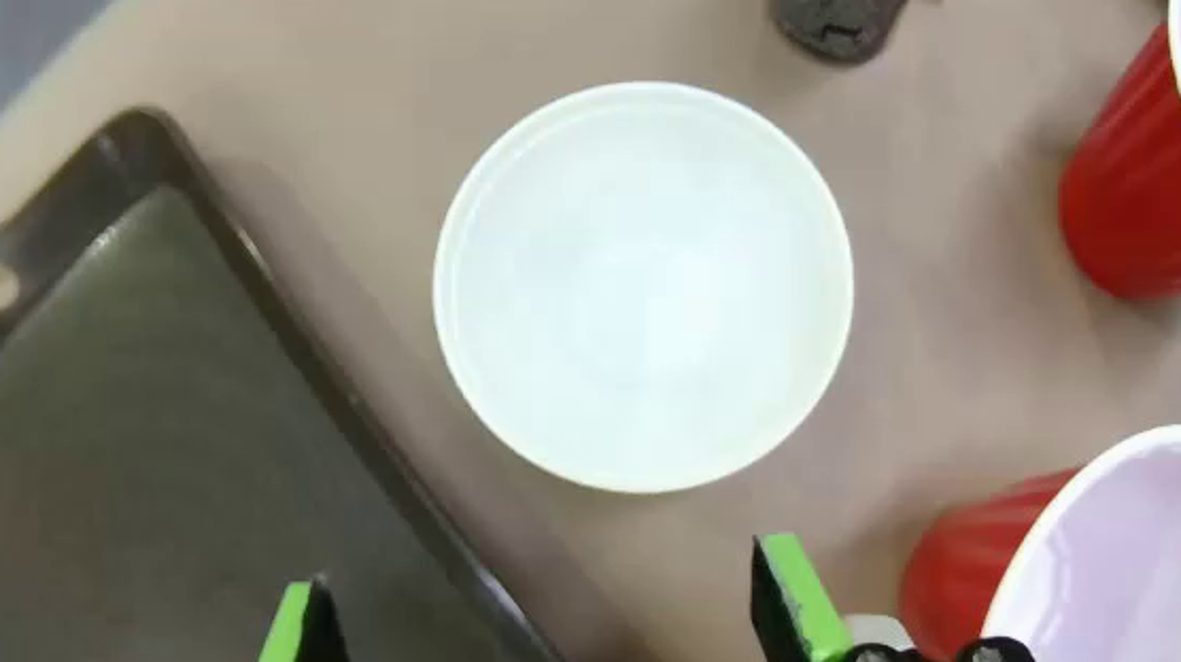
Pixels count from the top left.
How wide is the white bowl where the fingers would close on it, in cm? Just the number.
11.0
